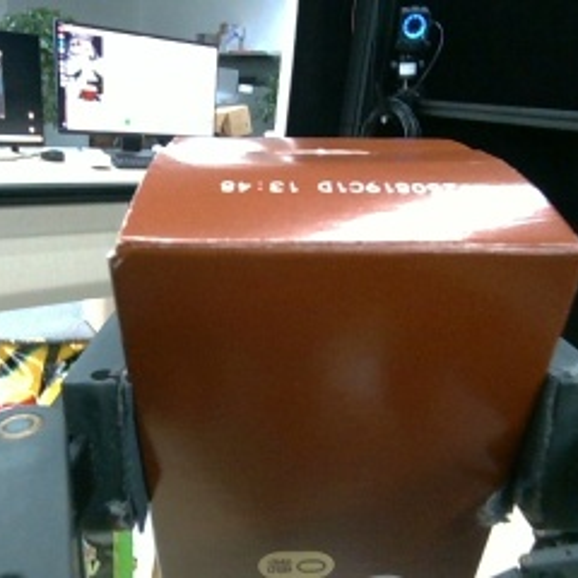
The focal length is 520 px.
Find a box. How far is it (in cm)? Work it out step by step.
Pixel: (345, 273)
Opposite edges: (128, 357), (550, 357)
Size in the image = 550 − 128 = 422 px
True size ≈ 5.6 cm
Distance from the camera = focal length × true size / size in the image = 520 × 5.6 / 422 = 6.9 cm
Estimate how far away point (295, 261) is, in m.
0.062
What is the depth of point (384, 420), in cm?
7.5
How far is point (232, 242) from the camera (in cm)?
6.1
